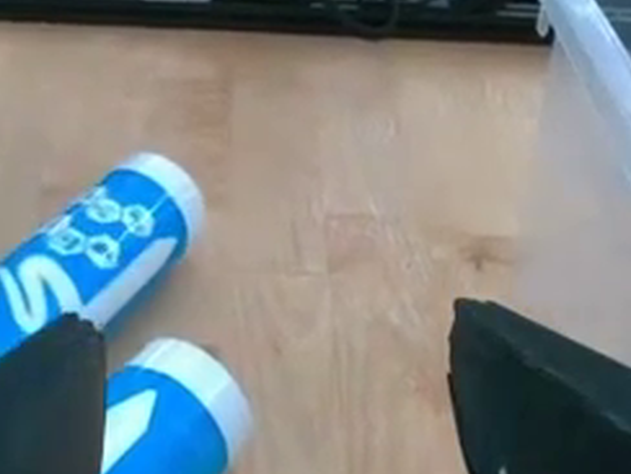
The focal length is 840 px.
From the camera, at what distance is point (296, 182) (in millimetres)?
427

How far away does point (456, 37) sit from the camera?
565mm

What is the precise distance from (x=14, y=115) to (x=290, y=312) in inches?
8.17

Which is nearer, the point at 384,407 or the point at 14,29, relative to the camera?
the point at 384,407

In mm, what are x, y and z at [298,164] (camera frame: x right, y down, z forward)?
(-10, -38, 440)

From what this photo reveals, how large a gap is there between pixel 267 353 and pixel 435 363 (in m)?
0.07

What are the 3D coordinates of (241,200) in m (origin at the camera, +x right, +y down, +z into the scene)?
(-0.037, -0.018, 0.411)

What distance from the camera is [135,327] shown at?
0.34 metres

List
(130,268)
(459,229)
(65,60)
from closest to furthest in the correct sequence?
(130,268) → (459,229) → (65,60)

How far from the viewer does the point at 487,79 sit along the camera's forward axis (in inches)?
20.86

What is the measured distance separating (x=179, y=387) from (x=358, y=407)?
0.09 m

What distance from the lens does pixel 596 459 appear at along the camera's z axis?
0.255ft

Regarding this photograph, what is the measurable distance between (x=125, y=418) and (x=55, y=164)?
211mm

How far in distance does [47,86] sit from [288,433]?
276 mm

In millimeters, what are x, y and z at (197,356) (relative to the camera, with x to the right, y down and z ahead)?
(-38, 38, 267)

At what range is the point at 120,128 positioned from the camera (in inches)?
17.71

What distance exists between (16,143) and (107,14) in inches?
5.94

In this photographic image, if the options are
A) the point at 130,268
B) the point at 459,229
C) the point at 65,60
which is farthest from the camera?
the point at 65,60

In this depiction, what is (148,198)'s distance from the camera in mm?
328

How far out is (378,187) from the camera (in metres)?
0.43

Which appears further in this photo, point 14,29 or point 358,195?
point 14,29

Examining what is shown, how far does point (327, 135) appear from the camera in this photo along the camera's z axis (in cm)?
46.3

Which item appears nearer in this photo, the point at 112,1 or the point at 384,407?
the point at 384,407
